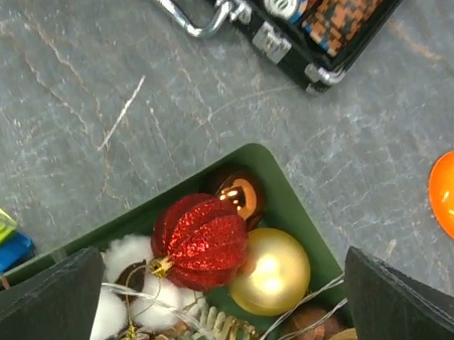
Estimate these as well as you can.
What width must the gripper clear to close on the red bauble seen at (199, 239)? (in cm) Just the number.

5.2

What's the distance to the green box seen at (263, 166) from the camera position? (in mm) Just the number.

288

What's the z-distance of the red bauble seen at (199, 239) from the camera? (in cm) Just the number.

23.3

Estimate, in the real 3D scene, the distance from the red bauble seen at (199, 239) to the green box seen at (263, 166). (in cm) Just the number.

8.1

